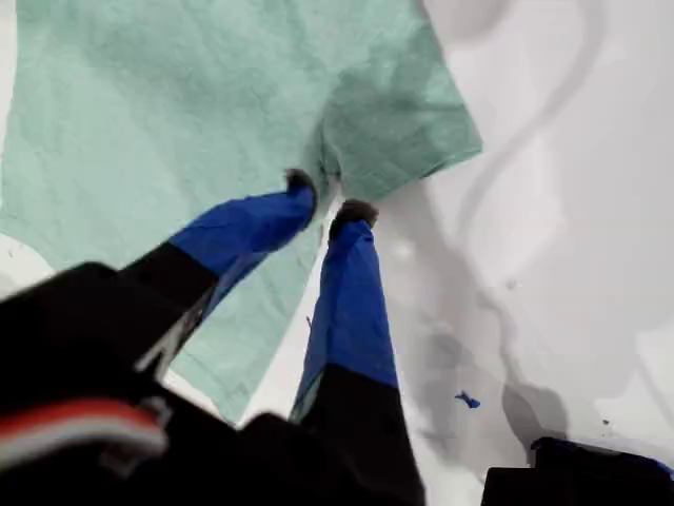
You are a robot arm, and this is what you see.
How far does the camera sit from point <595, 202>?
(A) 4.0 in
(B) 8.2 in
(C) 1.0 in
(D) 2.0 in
(B)
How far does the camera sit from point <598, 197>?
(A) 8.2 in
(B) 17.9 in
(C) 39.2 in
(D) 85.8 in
(A)
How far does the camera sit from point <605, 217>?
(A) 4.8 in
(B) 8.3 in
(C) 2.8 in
(B)
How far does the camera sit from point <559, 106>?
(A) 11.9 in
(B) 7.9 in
(B)
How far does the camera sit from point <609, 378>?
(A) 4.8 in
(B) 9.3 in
(B)
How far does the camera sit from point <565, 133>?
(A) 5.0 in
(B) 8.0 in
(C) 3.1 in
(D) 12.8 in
(B)
